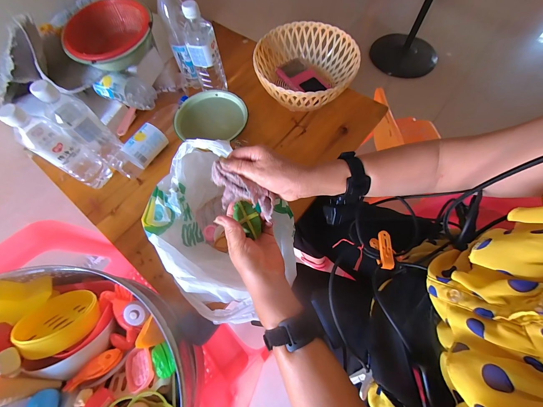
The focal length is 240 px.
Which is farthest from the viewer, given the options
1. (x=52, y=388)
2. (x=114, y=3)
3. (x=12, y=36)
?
(x=114, y=3)

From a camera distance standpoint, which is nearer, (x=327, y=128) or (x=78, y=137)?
(x=78, y=137)

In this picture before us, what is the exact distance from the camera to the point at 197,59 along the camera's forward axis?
54.5 centimetres

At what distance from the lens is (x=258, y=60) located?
0.608 metres

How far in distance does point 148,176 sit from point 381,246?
1.704 ft

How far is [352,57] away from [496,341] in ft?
2.040

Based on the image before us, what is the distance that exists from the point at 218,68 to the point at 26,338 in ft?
2.085

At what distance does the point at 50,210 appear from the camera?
749mm

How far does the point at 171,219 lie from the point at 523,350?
428 mm

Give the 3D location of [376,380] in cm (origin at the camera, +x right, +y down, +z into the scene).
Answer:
(16.1, 27.1, 36.4)

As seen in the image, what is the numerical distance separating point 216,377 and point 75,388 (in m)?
0.265

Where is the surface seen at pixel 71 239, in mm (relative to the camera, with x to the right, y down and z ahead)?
(-416, 76, 495)

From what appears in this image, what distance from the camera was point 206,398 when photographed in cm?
48.9

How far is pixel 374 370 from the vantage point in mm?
371

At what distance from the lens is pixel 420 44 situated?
150.1 cm

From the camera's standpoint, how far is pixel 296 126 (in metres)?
0.608

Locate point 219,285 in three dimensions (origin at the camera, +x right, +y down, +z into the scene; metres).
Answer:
(-0.082, 0.129, 0.375)

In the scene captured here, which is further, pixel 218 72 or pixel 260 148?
pixel 218 72

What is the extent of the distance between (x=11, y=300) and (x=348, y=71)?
799mm

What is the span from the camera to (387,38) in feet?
5.158

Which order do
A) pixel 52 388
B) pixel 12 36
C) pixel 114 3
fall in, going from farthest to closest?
pixel 114 3, pixel 12 36, pixel 52 388

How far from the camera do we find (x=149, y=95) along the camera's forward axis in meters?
0.528

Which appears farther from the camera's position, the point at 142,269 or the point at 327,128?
the point at 327,128
